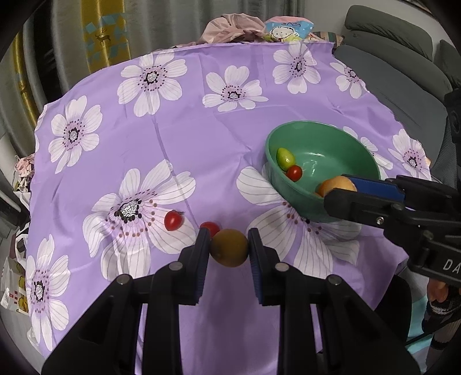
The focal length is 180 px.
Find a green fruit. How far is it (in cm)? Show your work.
Position in the image: (285, 159)
Edges: (277, 149), (290, 166)
Size in pixels = √((290 - 277)² + (166 - 149)²) = 21 px
Physical size ≈ 4.0 cm
Depth = focal length · physical size / size in pixels = 180 · 4.0 / 21 = 34.3 cm
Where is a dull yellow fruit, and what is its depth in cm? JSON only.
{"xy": [340, 181], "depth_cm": 10.2}
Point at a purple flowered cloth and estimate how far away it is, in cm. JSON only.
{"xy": [157, 133], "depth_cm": 43.3}
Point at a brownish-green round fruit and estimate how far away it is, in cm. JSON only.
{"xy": [229, 244], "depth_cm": 10.3}
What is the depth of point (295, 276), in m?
0.068
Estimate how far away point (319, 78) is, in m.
0.581
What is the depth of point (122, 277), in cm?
6.2
